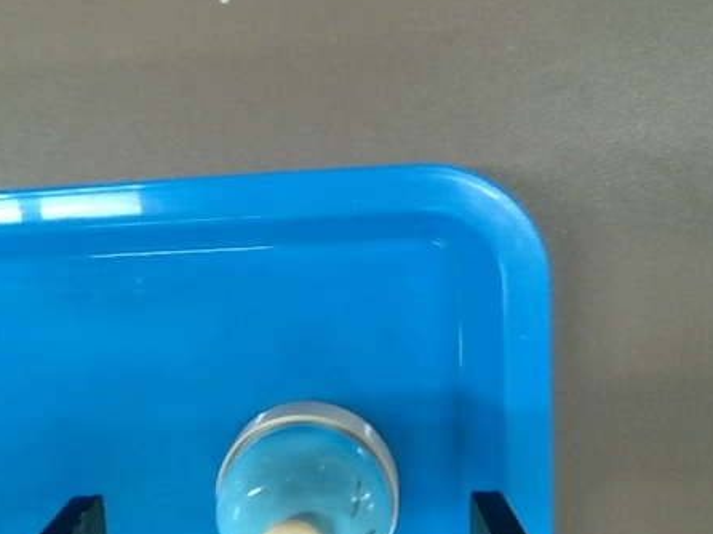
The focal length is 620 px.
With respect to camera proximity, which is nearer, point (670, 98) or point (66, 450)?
point (670, 98)

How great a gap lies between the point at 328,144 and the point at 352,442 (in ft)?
0.33

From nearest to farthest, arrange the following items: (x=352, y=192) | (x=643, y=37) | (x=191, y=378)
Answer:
(x=352, y=192)
(x=643, y=37)
(x=191, y=378)

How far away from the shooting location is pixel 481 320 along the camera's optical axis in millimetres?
200

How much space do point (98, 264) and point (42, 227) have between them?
3.4 centimetres

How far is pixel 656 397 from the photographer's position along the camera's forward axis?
0.22m

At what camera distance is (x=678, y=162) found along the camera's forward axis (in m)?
0.21

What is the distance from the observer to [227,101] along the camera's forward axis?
0.21 m

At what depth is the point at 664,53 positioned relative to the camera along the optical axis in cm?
20.4

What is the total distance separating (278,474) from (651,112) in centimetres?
16.7

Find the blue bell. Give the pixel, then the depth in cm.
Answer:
(306,498), 18.7 cm

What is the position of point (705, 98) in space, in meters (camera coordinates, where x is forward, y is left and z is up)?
(0.205, -0.113, 0.054)

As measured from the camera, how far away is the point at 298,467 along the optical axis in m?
0.19

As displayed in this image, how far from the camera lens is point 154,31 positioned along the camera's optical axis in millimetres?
212

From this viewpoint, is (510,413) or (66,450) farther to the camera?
(66,450)

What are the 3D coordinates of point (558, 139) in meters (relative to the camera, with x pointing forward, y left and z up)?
(0.209, -0.067, 0.042)

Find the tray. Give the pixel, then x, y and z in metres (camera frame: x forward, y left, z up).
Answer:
(517, 309), at (0.184, -0.047, -0.013)

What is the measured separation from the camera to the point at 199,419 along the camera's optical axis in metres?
0.23
